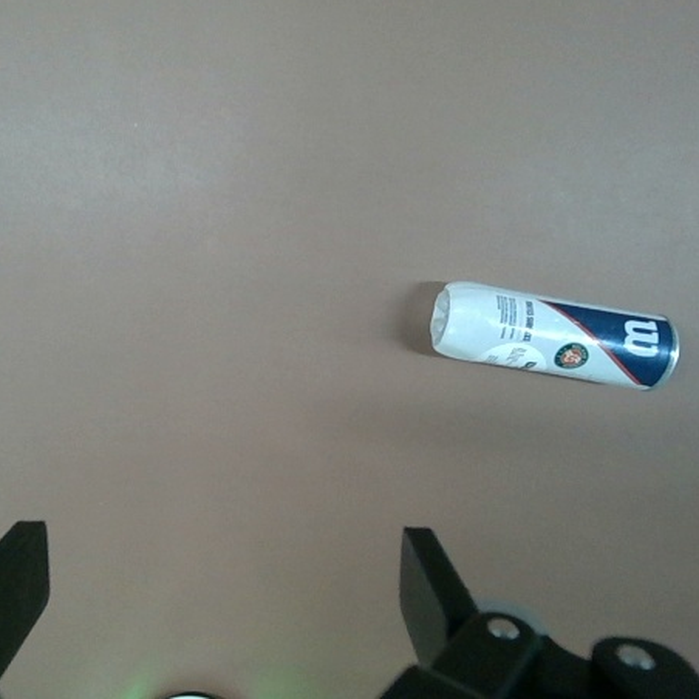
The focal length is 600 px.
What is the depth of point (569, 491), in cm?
64.5
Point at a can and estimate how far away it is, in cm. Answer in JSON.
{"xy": [554, 336], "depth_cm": 54.6}
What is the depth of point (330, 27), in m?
0.58
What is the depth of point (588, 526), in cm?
65.1
